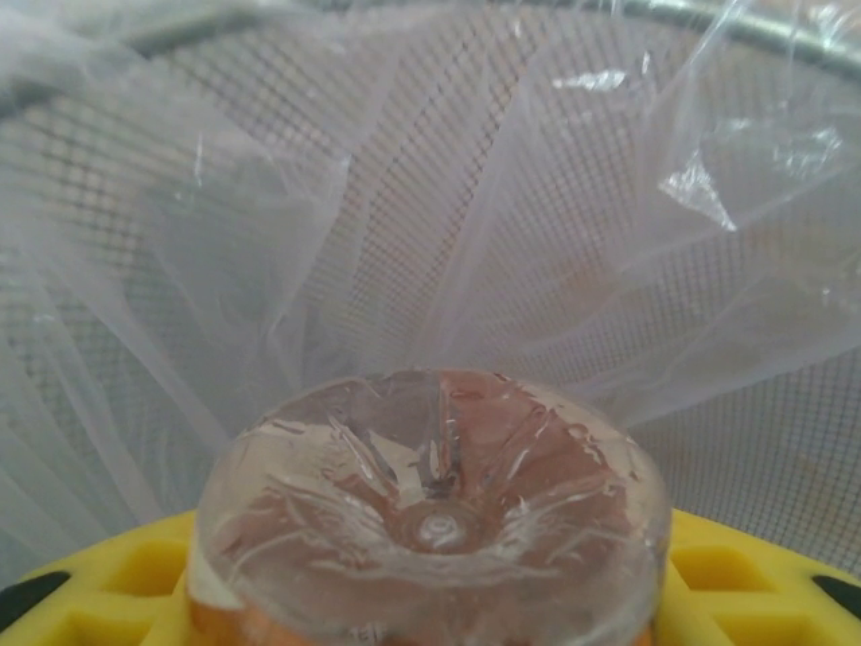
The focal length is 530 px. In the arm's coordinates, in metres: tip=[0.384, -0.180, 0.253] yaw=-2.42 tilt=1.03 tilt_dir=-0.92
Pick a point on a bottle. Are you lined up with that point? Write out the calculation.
Bottle: pixel (431, 499)
Going straight down, the gripper lands at: (438, 516)
Offset right in the picture ≈ -0.003 m
Offset up in the picture ≈ -0.004 m
Picture right, in the arm's axes = (cos(yaw), sin(yaw)) = (cos(-2.42), sin(-2.42)) = (-0.751, -0.661)
Picture up, in the arm's axes = (-sin(yaw), cos(yaw)) = (0.661, -0.751)
Move = offset right × picture right + offset up × picture up = -0.003 × (-0.751, -0.661) + (-0.004) × (0.661, -0.751) = (0.000, 0.005) m
Target = tip + move = (0.384, -0.180) + (0.000, 0.005) = (0.384, -0.175) m
Length of the move = √(0.000² + 0.005²) = 0.005 m
Lined up (within 0.02 m)? 0.005 < 0.02, so yes
